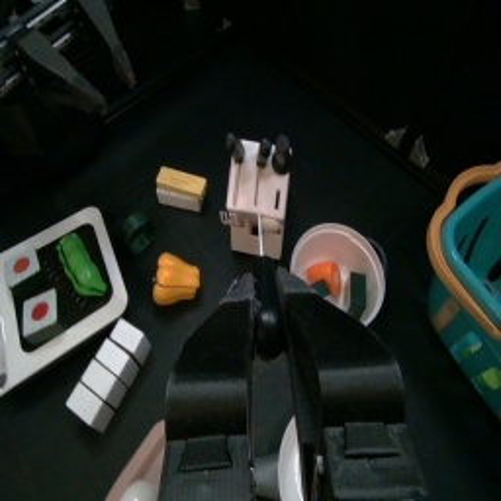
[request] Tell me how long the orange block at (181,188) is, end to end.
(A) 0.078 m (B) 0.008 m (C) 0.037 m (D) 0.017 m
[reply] (A)
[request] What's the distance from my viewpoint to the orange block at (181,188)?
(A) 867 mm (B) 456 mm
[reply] (B)
